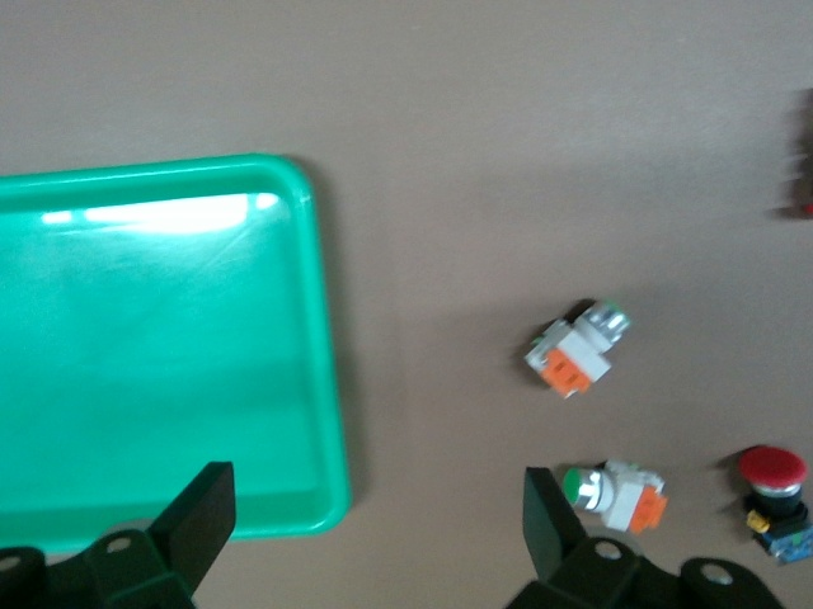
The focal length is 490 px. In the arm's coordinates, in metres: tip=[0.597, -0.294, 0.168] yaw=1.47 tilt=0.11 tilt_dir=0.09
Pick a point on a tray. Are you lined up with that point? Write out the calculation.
Tray: at (128, 355)
Where the gripper would land: (390, 353)
Offset right in the picture ≈ -0.176 m
Offset up in the picture ≈ 0.001 m
Picture right, in the arm's axes = (cos(yaw), sin(yaw)) = (cos(1.47), sin(1.47)) = (0.101, 0.995)
Picture up, in the arm's axes = (-sin(yaw), cos(yaw)) = (-0.995, 0.101)
Move = offset right · picture right + offset up · picture up = -0.176 · (0.101, 0.995) + 0.001 · (-0.995, 0.101) = (-0.019, -0.175) m
Target = tip + move = (0.597, -0.294) + (-0.019, -0.175) = (0.578, -0.469) m
Distance to move = √((-0.019)² + (-0.175)²) = 0.176 m
Lined up (within 0.02 m)? 0.176 ≥ 0.02, so no
